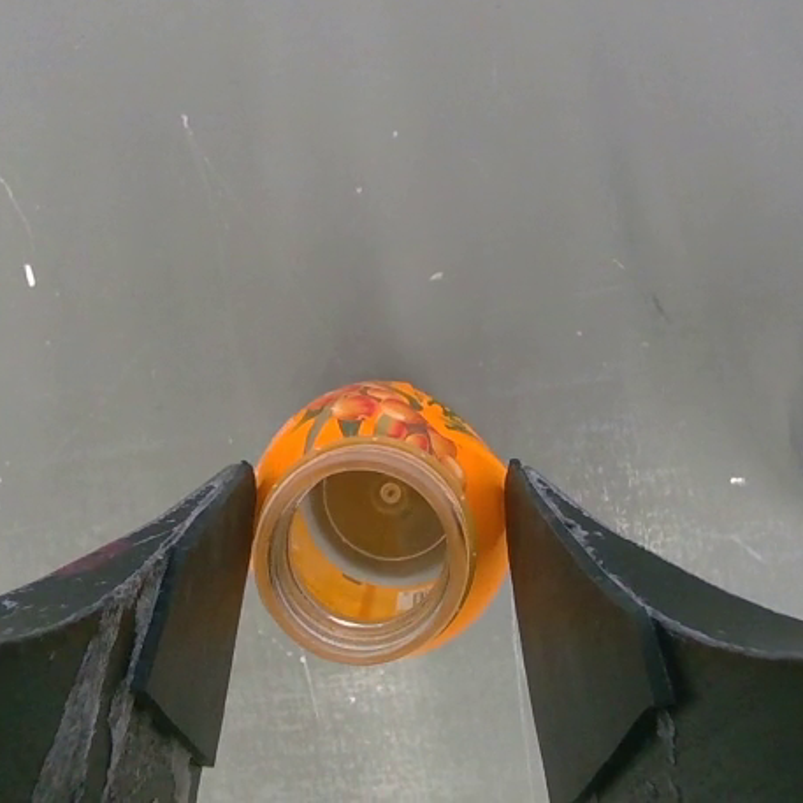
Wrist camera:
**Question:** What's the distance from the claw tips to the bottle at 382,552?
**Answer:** about 2.2 centimetres

